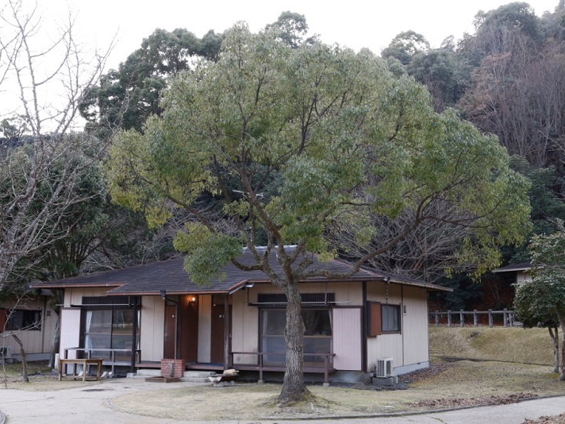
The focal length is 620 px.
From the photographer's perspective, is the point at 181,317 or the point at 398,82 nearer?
the point at 398,82

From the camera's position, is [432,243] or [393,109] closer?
[393,109]

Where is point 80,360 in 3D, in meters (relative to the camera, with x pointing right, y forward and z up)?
(-6.19, 18.95, -4.56)

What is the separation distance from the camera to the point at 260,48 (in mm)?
12160

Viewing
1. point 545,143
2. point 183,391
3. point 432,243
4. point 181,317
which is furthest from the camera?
point 545,143

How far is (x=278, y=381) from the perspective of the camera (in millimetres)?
17906

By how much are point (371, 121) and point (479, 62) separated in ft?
133

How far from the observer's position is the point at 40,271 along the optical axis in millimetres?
24497

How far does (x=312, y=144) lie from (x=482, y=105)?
30884mm

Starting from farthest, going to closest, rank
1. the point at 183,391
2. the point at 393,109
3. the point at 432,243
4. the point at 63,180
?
the point at 432,243
the point at 183,391
the point at 393,109
the point at 63,180

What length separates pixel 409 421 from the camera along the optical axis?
11.0 metres

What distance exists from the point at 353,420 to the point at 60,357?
1305 centimetres

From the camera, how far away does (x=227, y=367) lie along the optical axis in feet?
59.4

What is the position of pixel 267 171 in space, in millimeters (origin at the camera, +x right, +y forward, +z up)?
(-331, 13263, 873)

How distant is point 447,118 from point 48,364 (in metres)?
21.7

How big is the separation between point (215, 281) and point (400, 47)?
126 ft

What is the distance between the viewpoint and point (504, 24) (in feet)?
162

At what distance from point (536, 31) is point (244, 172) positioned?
43.8 metres

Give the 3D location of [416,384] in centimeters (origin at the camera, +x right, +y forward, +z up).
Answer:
(387, 1799, -499)

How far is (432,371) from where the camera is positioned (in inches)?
828

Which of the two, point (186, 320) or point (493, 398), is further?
point (186, 320)

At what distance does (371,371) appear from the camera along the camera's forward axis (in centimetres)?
1764

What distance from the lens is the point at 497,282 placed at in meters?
36.5
